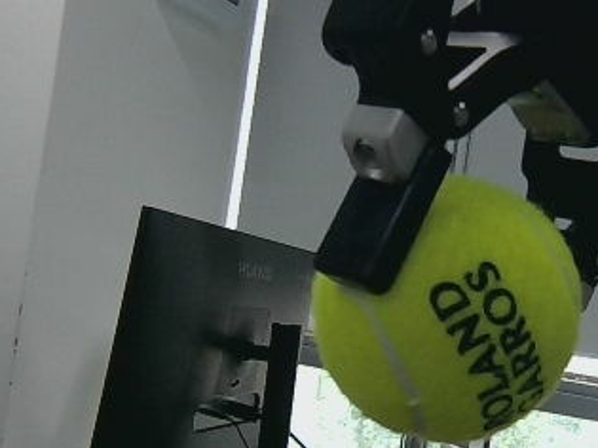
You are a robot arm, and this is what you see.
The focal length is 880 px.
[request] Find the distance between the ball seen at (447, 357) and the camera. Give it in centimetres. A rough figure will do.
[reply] 21
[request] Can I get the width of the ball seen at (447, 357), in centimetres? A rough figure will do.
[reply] 7
